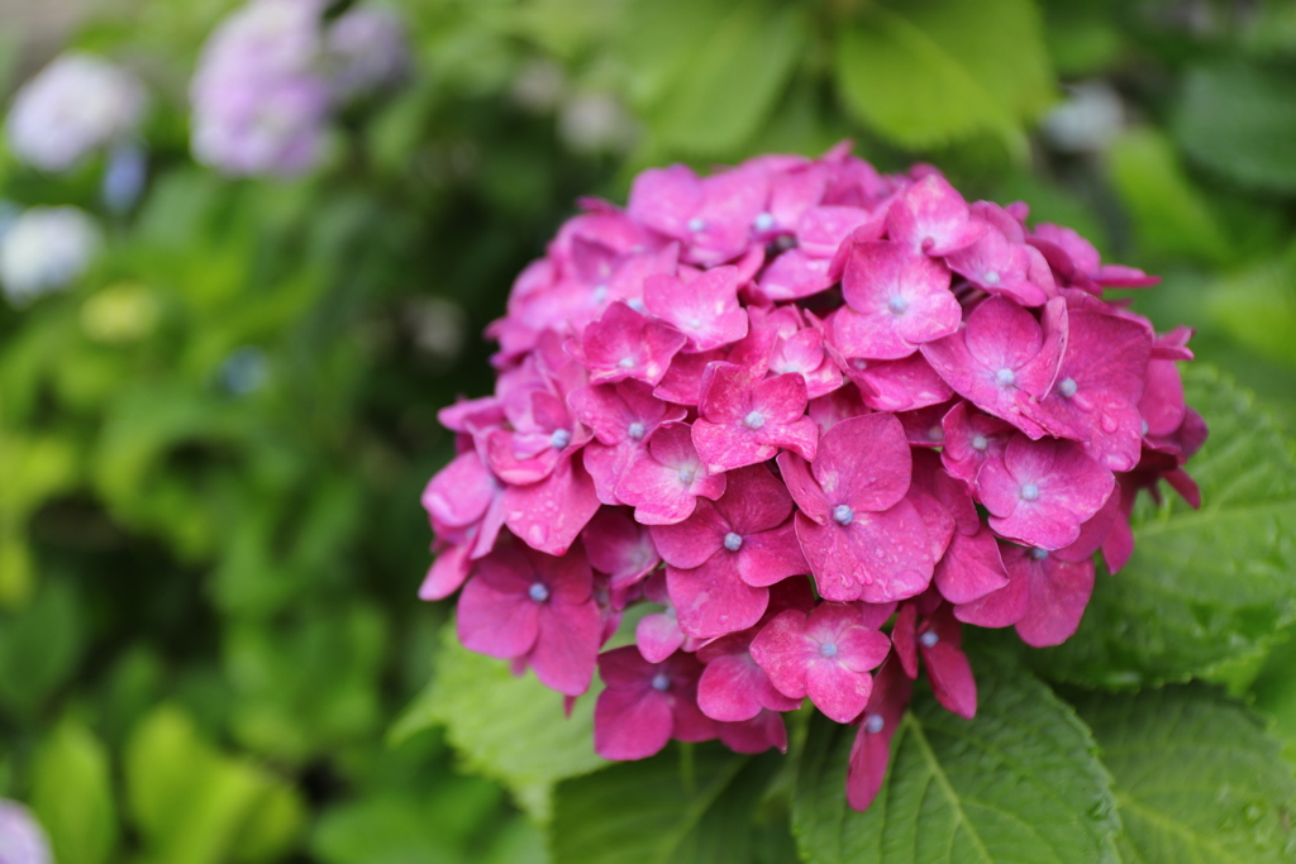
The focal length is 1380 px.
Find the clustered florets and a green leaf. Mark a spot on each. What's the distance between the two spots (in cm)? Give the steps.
Clustered florets: pixel (797, 452), depth ≈ 25.0 cm
Green leaf: pixel (505, 722), depth ≈ 34.7 cm
Gap across the image ≈ 9.4 cm
Depth gap = 34.7 - 25.0 = 9.7 cm
Distance = √(gap across the image² + depth gap²) = √(9.4² + 9.7²) = 13.5 cm
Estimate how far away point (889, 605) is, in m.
0.259
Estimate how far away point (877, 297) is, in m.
0.267
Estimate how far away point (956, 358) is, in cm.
26.1
